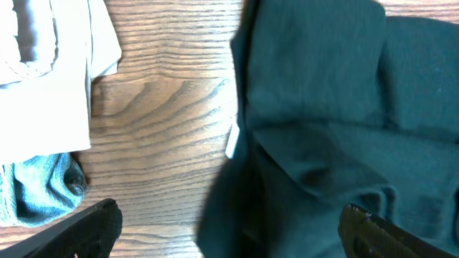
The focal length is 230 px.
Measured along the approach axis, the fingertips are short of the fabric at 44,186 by 0.05 m.
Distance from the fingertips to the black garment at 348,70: 0.16 m.
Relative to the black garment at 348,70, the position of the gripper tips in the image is lower.
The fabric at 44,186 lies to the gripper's left.
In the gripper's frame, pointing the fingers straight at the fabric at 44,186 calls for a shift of 0.12 m to the left and 0.03 m down.
